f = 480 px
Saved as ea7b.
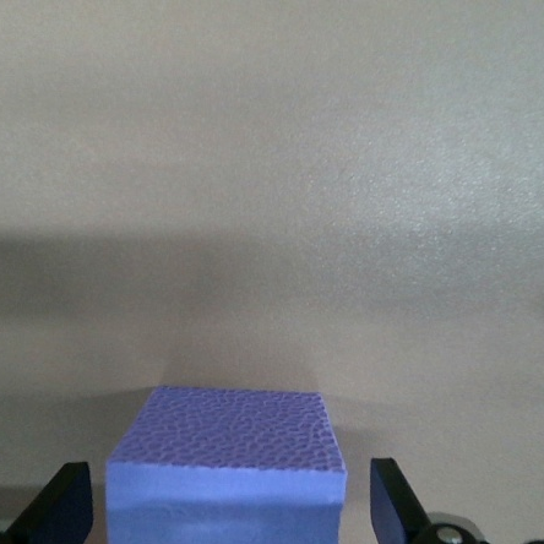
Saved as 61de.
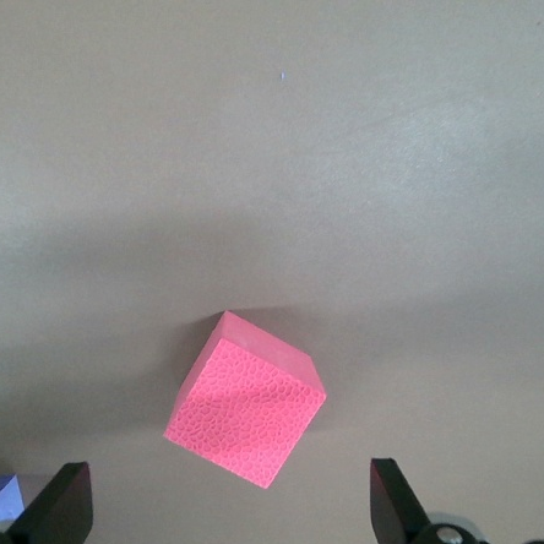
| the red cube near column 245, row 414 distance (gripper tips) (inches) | 2.8 |
